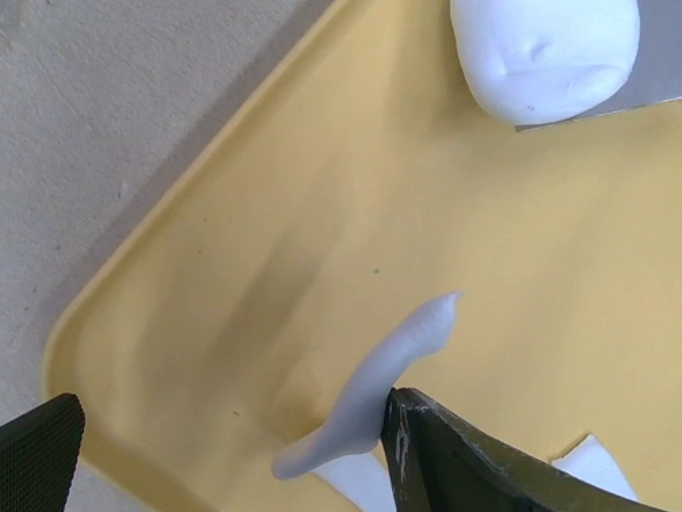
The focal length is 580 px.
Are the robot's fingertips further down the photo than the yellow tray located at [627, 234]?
yes
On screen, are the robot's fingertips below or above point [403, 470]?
above
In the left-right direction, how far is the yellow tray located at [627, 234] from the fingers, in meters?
right 0.132 meters
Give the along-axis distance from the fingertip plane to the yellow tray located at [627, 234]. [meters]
about 0.071 meters
